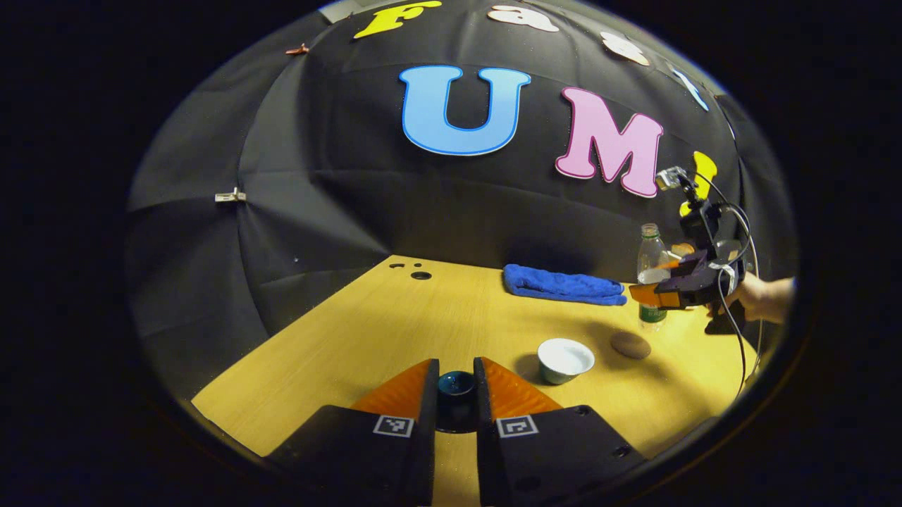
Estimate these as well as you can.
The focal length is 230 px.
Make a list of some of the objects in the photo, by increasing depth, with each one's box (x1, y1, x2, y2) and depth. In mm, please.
1. white bowl: [538, 338, 595, 384]; 265 mm
2. brown oval object: [610, 332, 651, 359]; 310 mm
3. blue letter U: [400, 65, 531, 156]; 481 mm
4. blue towel: [503, 264, 627, 306]; 566 mm

